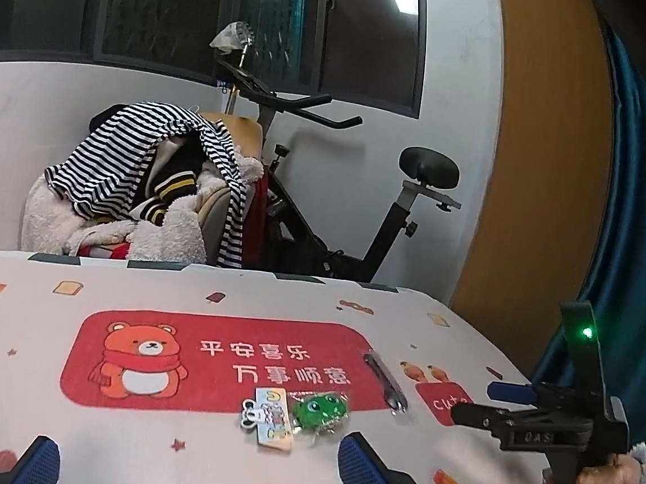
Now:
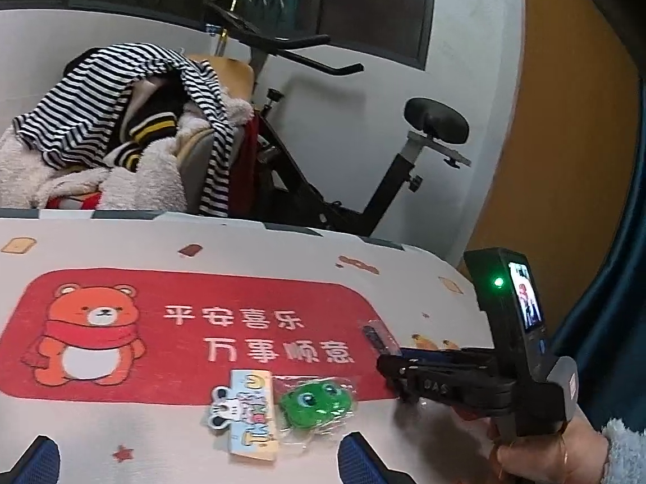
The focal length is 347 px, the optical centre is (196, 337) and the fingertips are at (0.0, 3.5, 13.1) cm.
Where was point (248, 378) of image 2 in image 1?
[269, 394]
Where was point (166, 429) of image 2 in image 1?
[208, 428]
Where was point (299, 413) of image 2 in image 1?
[308, 416]
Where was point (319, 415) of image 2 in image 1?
[323, 417]
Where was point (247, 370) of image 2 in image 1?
[267, 388]
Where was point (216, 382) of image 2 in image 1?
[245, 397]
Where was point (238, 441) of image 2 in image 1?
[263, 435]
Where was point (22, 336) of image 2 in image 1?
[86, 361]
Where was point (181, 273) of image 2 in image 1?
[210, 316]
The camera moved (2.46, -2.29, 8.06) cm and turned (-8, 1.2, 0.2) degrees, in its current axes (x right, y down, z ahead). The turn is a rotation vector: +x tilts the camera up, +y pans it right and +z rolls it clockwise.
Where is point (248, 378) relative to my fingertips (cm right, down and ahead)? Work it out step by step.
Match in image 1: (269, 394)
Lens distortion: small
Without the rotation = (269, 394) rotated by (8, -1.2, -0.2) degrees = (261, 345)
Shift in y = 345 − 378 = -33 px
Pixels from centre = 345 − 337 = 8 px
Depth = (focal length × move down − pixels from centre × move ahead) ÷ shift = (347 × (-2.29) − 8 × 8.06) ÷ (-33) = (-794.63 − 64.48) ÷ (-33) = -859.11 ÷ (-33) = 26.0 cm
Right of the camera = (x − centre x) × depth ÷ focal length = (248 − 196) × 26.0 ÷ 347 = 3.9 cm
Down from the camera = (y − centre y) × depth ÷ focal length = (378 − 337) × 26.0 ÷ 347 = 3.1 cm
From the fingertips = (right, down, depth) − fingertips = (3.9, 3.1, 26.0) − (0.0, 3.5, 13.1) = (3.9, -0.4, 12.9) cm
Between the fingers? no
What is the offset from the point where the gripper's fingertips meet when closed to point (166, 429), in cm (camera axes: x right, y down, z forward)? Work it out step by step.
Match in image 1: (208, 428)
Lens distortion: small
Without the rotation = (208, 428) rotated by (8, -1.2, -0.2) degrees = (201, 378)
Shift in y = 378 − 429 = -51 px
Pixels from centre = 378 − 337 = 41 px
Depth = (focal length × move down − pixels from centre × move ahead) ÷ shift = (347 × (-2.29) − 41 × 8.06) ÷ (-51) = (-794.63 − 330.46) ÷ (-51) = -1125.09 ÷ (-51) = 22.1 cm
Right of the camera ≈ -2.0 cm
Down from the camera ≈ 6.0 cm
From the fingertips = (right, down, depth) − fingertips = (-2.0, 6.0, 22.1) − (0.0, 3.5, 13.1) = (-2.0, 2.5, 9.0) cm
Between the fingers? no
